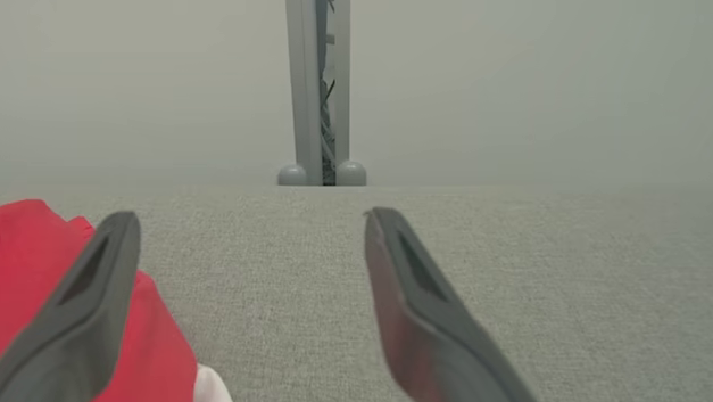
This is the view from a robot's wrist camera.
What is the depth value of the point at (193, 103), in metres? 0.680 metres.
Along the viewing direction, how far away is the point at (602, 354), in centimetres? 28.9 centimetres.
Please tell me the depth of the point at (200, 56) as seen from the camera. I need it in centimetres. 65.3 centimetres.
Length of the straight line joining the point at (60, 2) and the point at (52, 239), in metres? 0.515 metres.
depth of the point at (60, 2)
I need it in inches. 23.9 inches.
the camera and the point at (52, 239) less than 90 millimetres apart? No.
